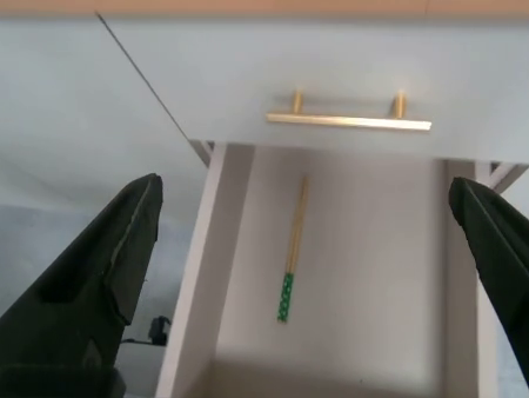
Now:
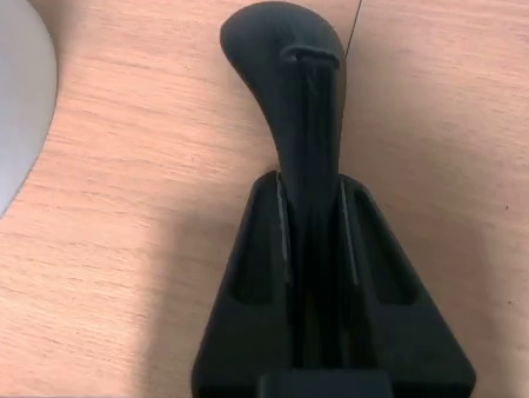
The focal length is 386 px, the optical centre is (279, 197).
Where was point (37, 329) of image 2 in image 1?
out of view
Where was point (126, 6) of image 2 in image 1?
out of view
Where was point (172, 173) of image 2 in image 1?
out of view
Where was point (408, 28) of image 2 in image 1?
out of view
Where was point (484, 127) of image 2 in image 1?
out of view
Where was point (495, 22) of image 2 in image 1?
out of view
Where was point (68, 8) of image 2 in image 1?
out of view
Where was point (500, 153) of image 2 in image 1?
out of view
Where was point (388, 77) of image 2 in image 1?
out of view
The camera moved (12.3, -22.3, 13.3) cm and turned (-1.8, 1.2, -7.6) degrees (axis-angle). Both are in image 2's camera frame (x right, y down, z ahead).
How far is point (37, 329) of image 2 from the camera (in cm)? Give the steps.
Match in image 1: out of view, so can't triangulate
Depth ≈ 14.0 cm
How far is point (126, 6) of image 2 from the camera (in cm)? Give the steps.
Match in image 1: out of view, so can't triangulate
Depth ≈ 16.9 cm
